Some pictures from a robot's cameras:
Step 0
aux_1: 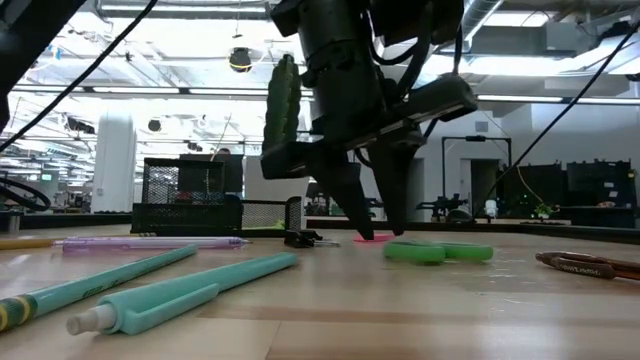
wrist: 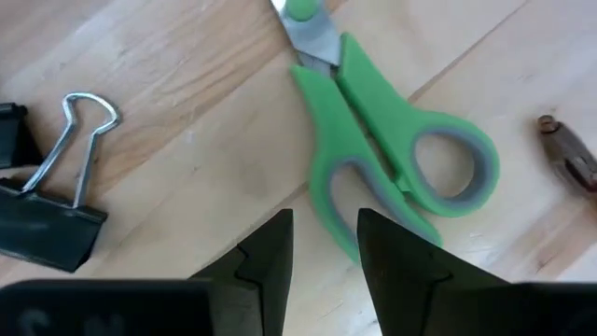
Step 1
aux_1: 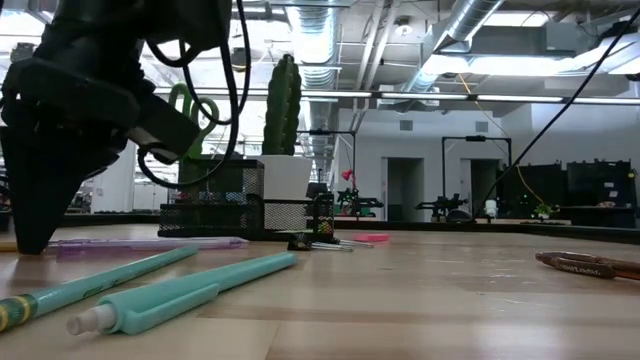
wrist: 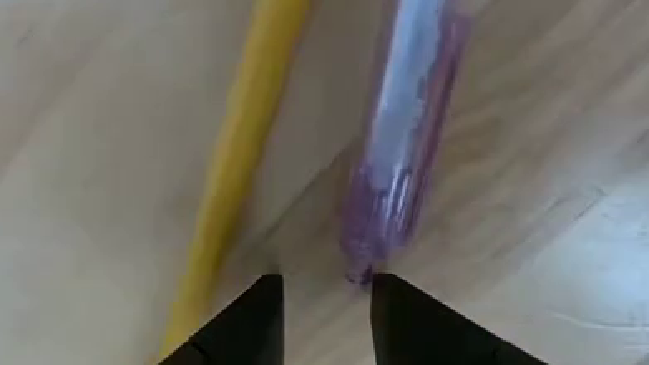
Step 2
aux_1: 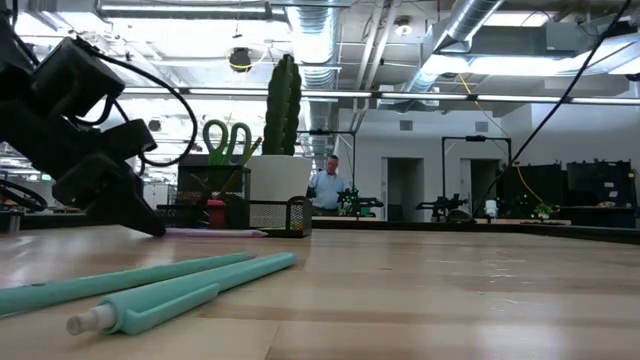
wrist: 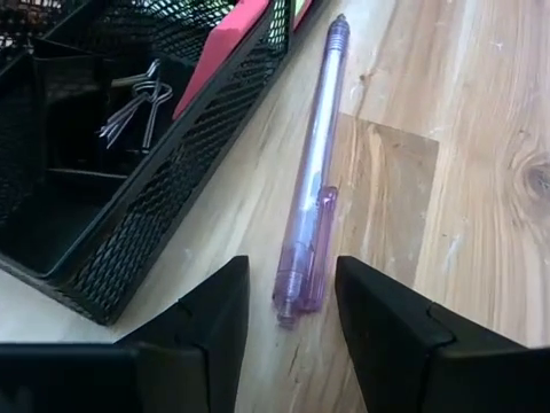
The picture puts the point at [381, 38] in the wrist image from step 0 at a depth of 11.3 cm.
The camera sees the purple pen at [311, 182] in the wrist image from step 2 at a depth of 11.9 cm.
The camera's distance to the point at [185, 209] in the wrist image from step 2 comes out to 11.3 cm.
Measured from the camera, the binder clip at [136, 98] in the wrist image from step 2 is 12.3 cm away.
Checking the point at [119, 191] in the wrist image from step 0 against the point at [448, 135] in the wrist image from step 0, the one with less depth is the point at [119, 191] in the wrist image from step 0.
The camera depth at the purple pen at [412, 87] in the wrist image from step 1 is 9.2 cm.
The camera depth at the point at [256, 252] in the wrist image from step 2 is 11.1 cm.
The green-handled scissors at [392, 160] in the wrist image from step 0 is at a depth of 12.0 cm.
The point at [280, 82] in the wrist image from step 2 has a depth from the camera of 14.7 cm.
